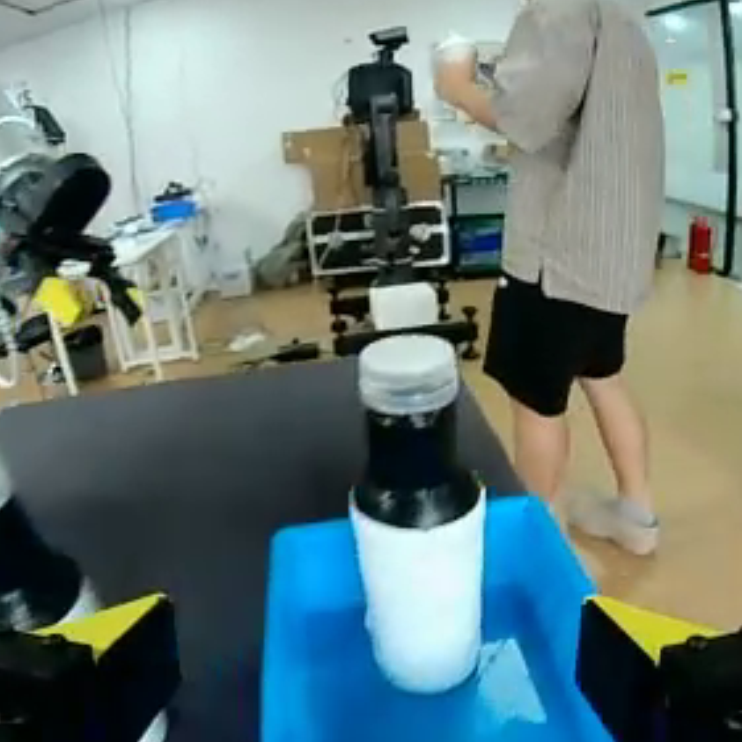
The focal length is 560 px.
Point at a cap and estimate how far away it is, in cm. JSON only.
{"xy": [407, 373], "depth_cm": 21.6}
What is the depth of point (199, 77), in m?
3.533
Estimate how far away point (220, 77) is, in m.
3.564
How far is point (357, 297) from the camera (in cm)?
302.4
